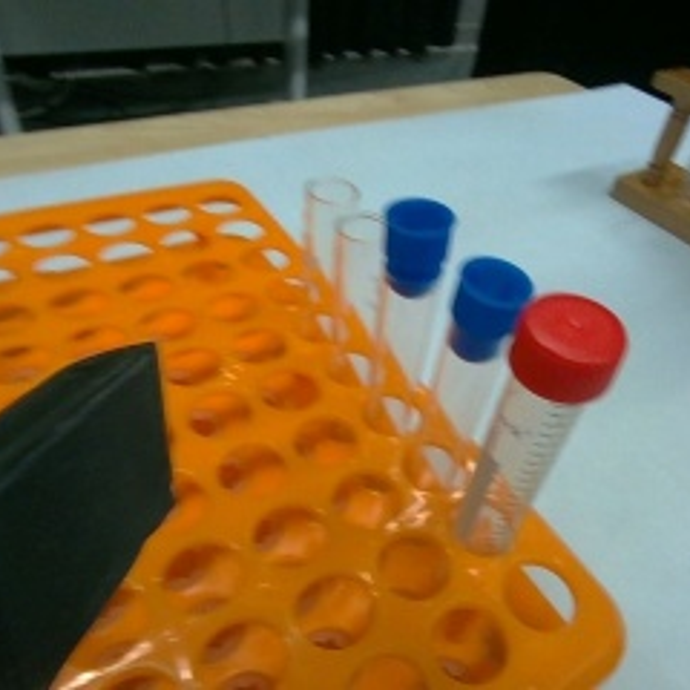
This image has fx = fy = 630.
1. The orange rack at (303, 585) is the destination. Which way should the red cap at (570, 337) be pushed: left or right?
(A) right (B) left
(B) left
2. Is a finger opening of 0.8 centimeters wide enough for the red cap at (570, 337)?
(A) Yes (B) No
(B) No
3. The red cap at (570, 337) remains still. In the picture, must the orange rack at (303, 585) travel down or up to get to it?
(A) down (B) up
(B) up
